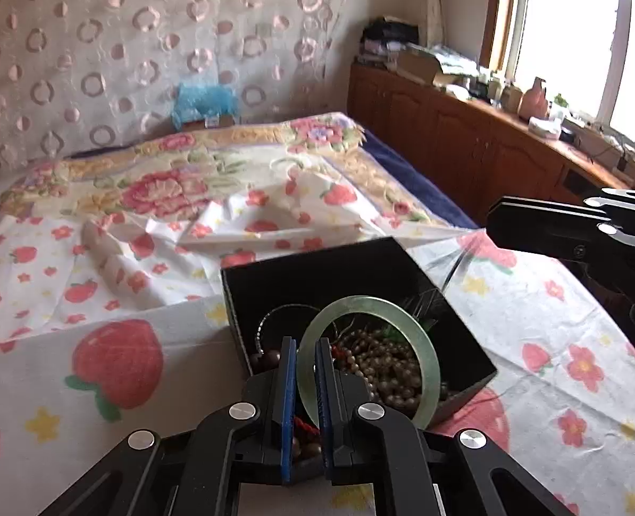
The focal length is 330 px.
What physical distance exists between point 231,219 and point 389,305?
68.8cm

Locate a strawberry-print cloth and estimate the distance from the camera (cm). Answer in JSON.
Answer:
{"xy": [41, 383], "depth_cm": 16.4}

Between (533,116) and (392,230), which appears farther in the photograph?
(533,116)

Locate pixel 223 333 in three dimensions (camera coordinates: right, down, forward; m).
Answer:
(-0.068, 0.054, 0.227)

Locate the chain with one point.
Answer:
(453, 274)

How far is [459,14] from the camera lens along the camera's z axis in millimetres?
1436

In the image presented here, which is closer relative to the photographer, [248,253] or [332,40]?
[248,253]

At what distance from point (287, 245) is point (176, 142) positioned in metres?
0.73

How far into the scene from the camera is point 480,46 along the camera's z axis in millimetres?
1430

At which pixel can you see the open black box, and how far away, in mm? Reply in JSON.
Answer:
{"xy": [462, 334], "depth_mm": 180}

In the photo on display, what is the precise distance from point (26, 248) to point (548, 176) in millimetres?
1708

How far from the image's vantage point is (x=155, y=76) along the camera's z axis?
4.758 feet

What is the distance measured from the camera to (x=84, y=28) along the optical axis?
3.433 ft

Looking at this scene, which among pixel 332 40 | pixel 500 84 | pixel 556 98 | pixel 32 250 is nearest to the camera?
pixel 32 250

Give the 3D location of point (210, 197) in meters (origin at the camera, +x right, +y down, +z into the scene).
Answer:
(-0.292, -0.169, 0.858)

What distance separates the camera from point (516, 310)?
0.887ft

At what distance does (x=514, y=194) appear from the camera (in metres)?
1.19

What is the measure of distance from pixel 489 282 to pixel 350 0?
6.855ft

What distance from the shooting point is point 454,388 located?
0.18 m

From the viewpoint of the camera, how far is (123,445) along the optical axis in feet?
0.20

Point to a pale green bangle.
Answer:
(429,357)
